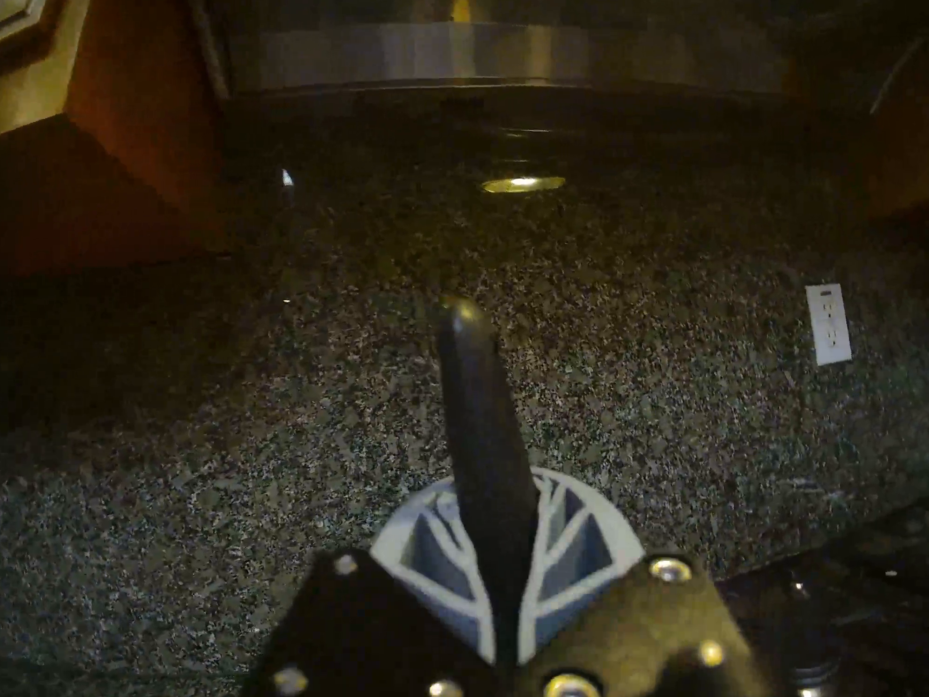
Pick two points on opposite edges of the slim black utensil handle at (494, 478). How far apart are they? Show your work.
Physical span ≈ 1.8 cm
Edge pixels: (455, 487), (531, 470)
Span in the image = sqrt((531 - 455)^2 + (487 - 470)^2) = 78 px
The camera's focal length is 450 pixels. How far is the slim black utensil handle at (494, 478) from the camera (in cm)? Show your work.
Depth = focal length * physical span / span in the image = 450 * 1.8 / 78 = 10.4 cm
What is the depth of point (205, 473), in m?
0.439
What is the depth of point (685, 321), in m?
0.558
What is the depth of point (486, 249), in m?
0.515
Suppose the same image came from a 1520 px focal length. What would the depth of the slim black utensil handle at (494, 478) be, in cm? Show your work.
Depth = focal length * physical span / span in the image = 1520 * 1.8 / 78 = 35.1 cm
